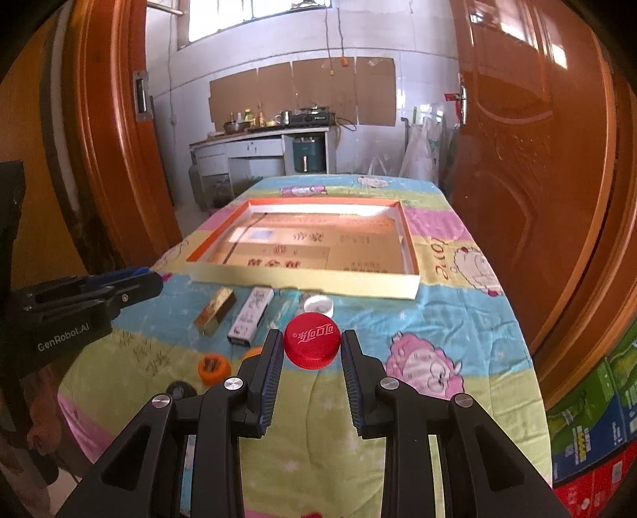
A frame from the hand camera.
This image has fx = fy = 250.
Q1. From where this photo was taken, how far away is the white box at (252, 314) (cm)? Format: JSON
A1. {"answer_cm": 25.3}

Q2. Which is farther away in this picture, pixel (171, 146) or the pale blue box at (285, 309)? Format: JSON
A2. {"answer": "pixel (171, 146)"}

Q3. The orange cap at (213, 368) — depth (cm)? Format: JSON
A3. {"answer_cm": 19.7}

Q4. Between the cartoon-print cloth at (438, 318) and the red bottle cap at (312, 340), which is at greater depth? Format: JSON
A4. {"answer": "cartoon-print cloth"}

Q5. Estimate how far from the lens pixel (151, 140) is. I need it in cm. Format: JSON
A5. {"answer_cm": 31.1}

Q6. Based on this photo, what's the distance between the gold box at (215, 311) and the orange cap at (213, 368) (cm)? Format: JSON
A6. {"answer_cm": 7.3}

